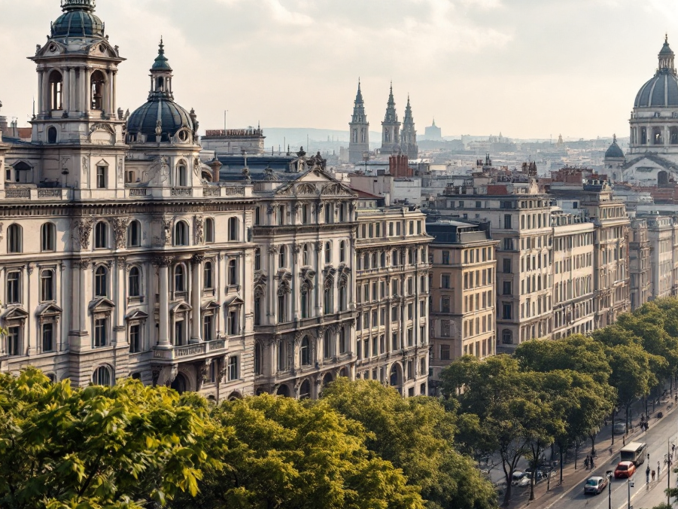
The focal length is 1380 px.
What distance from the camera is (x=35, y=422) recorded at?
134 ft

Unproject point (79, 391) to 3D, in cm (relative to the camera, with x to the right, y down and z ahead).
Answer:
(-807, 427, 4293)

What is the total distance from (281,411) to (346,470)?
6.70 meters

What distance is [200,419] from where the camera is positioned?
45648mm

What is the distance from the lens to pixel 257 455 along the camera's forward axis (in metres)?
71.3

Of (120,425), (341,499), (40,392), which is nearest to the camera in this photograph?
(120,425)

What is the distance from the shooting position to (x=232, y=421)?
7470 centimetres

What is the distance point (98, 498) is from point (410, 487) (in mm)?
39148

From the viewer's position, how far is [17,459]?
43625mm

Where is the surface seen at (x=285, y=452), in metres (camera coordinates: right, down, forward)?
(-2.74, 10.18, 70.64)

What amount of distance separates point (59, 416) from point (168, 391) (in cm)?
811

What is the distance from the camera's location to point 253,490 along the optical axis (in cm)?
6921

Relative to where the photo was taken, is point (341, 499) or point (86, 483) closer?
point (86, 483)

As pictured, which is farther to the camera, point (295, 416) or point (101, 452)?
point (295, 416)

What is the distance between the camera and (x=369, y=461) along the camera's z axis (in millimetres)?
74258

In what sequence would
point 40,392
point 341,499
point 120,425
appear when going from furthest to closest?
point 341,499, point 40,392, point 120,425

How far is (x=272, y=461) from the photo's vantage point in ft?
226

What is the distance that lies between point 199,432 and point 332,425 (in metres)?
33.6

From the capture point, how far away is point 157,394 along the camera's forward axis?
180 feet

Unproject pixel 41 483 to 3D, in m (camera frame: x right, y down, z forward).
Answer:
(-8.51, 6.54, 39.51)

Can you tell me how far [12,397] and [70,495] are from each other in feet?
45.3

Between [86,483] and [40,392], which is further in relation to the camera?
[40,392]

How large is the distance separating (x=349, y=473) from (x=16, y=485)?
30.7 m
